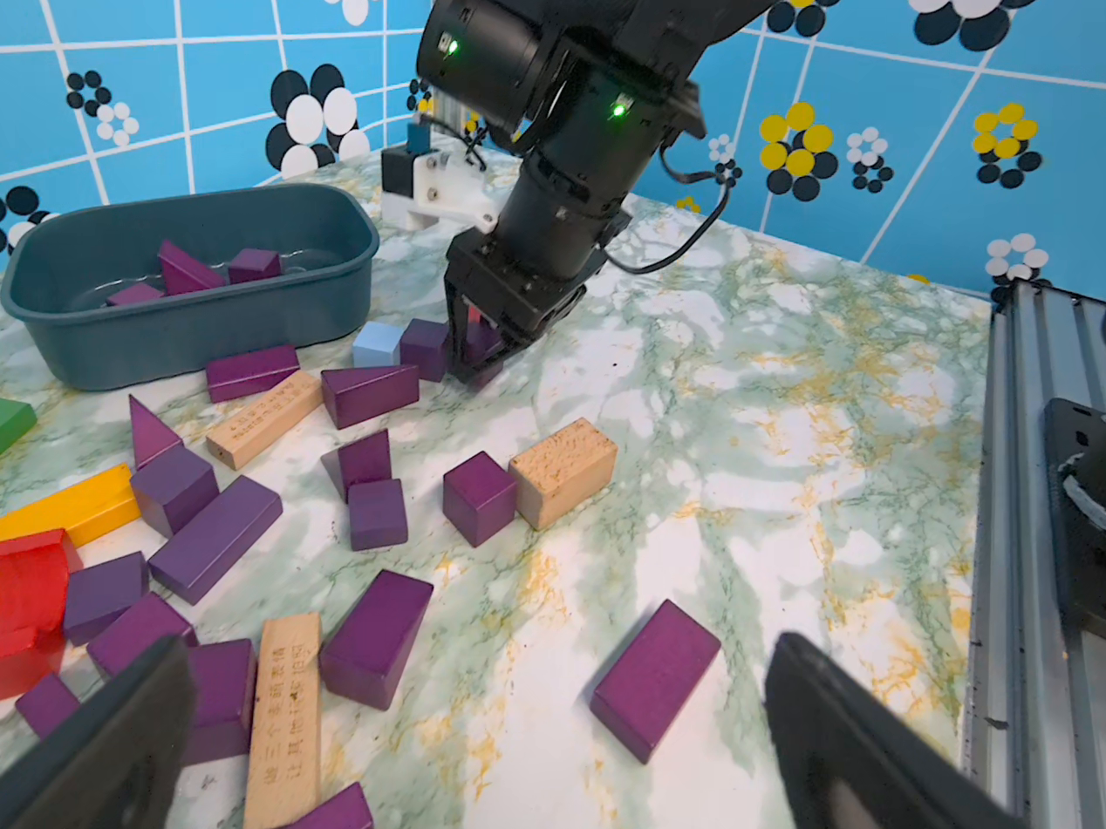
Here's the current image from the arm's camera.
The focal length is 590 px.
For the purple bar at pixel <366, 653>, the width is 32 mm.
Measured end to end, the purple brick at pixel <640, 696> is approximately 60 mm.
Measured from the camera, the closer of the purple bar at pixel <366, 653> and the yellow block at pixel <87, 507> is the purple bar.
